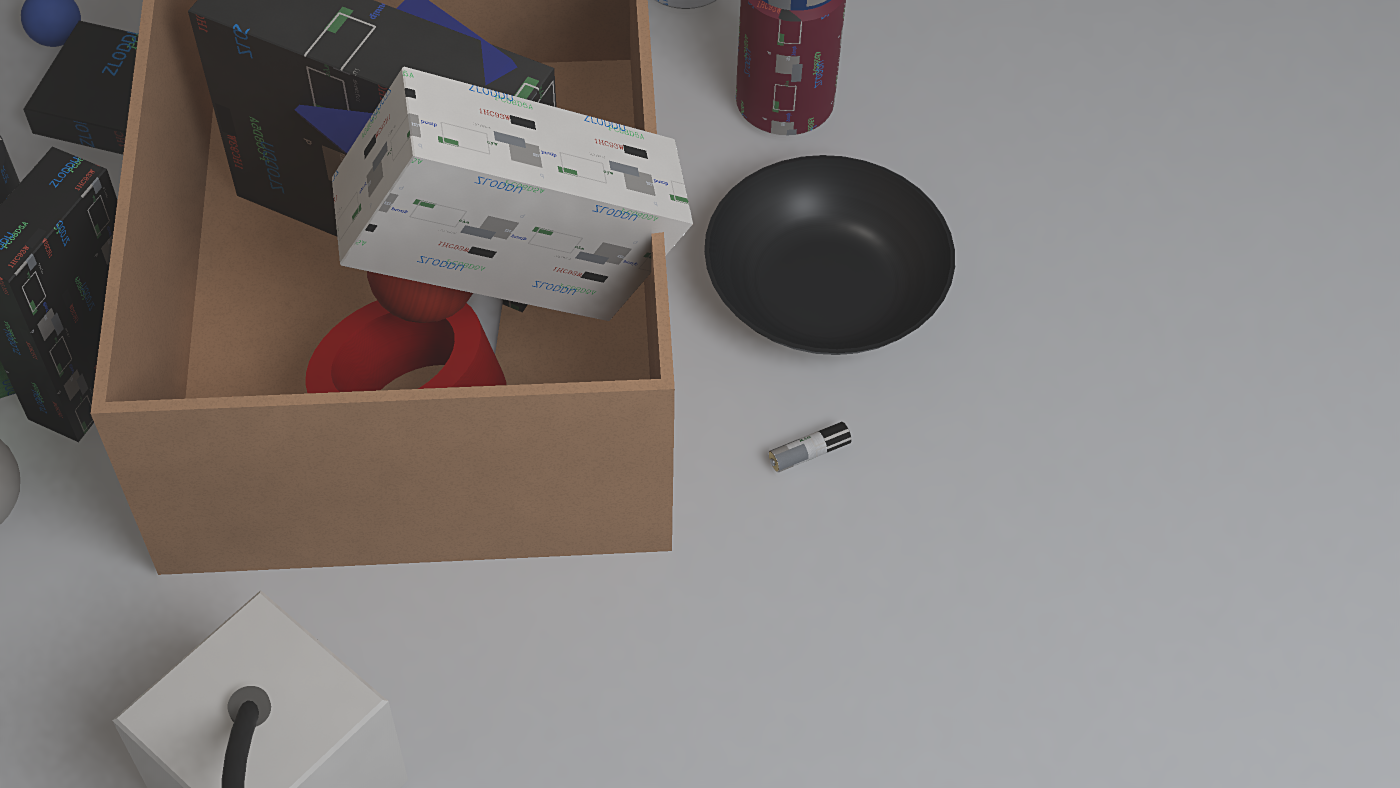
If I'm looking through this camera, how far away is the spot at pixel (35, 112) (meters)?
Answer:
about 1.33 metres
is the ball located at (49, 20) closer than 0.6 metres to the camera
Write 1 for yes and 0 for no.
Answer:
0
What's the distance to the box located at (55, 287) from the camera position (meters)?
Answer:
about 1.13 metres
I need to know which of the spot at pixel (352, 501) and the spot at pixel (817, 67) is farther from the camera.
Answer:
the spot at pixel (817, 67)
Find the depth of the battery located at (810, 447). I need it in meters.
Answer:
about 1.21 metres
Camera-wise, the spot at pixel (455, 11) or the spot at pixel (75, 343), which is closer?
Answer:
the spot at pixel (75, 343)
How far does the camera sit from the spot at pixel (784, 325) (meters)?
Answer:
about 1.27 metres
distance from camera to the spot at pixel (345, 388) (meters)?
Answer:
about 1.19 metres
